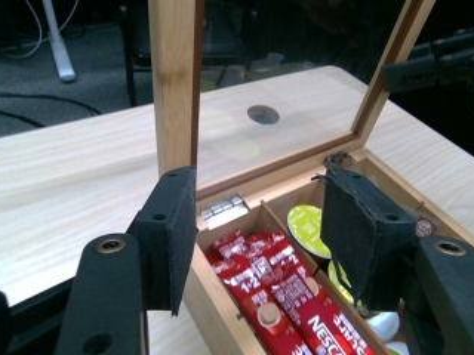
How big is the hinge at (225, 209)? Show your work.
Actual size: about 3.7 cm
Edges: (205, 219), (244, 201)
Size in the image = sqrt((244 - 205)^2 + (219 - 201)^2) = 43 px
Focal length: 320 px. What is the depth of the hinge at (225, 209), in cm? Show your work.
Depth = focal length * actual size / size in the image = 320 * 3.7 / 43 = 27.5 cm
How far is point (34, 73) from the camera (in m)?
1.580
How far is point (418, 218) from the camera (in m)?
0.287
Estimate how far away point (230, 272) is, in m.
0.222
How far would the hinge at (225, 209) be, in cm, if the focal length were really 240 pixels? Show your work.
Depth = focal length * actual size / size in the image = 240 * 3.7 / 43 = 20.7 cm
